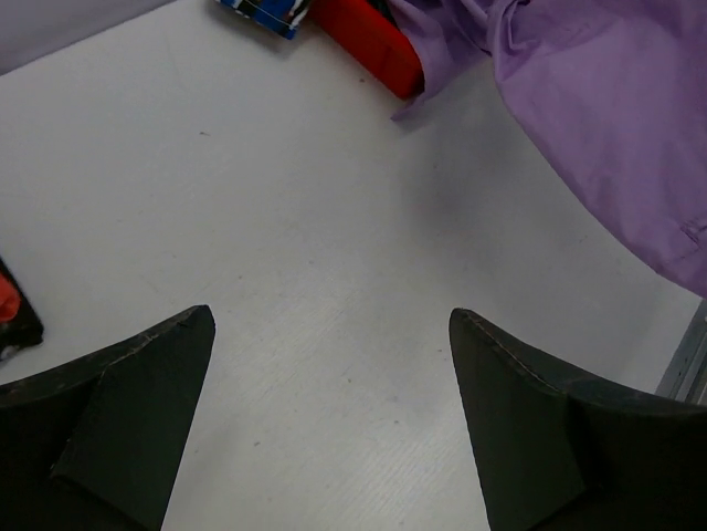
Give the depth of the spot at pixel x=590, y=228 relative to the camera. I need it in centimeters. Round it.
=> It's about 52 centimeters away.
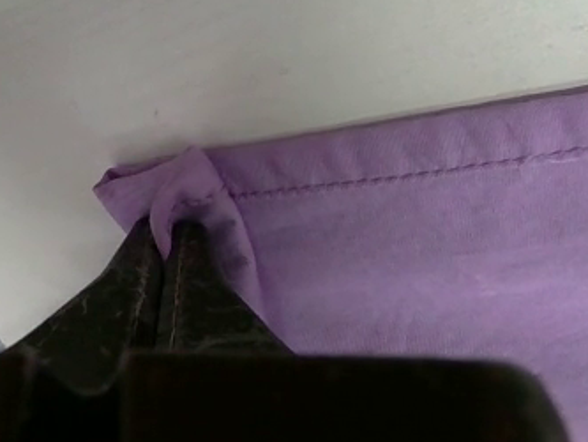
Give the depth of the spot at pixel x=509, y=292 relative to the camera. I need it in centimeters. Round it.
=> It's about 15 centimeters away.
